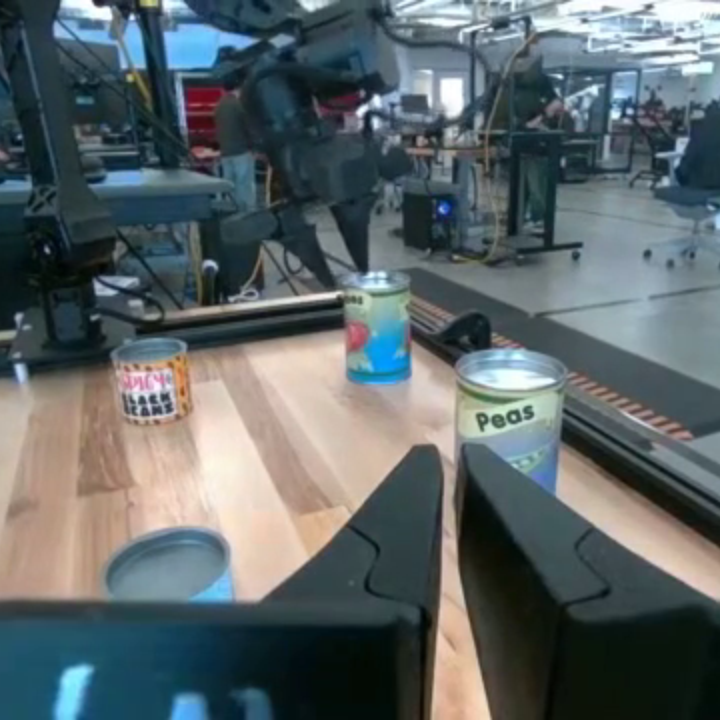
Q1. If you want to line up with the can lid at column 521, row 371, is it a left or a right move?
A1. right

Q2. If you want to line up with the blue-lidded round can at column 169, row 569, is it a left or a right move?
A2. left

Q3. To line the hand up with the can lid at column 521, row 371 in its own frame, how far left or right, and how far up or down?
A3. 67 mm right, 86 mm down

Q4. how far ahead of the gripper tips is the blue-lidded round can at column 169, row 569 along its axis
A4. approx. 194 mm

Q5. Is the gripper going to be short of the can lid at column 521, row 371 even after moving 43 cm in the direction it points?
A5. no

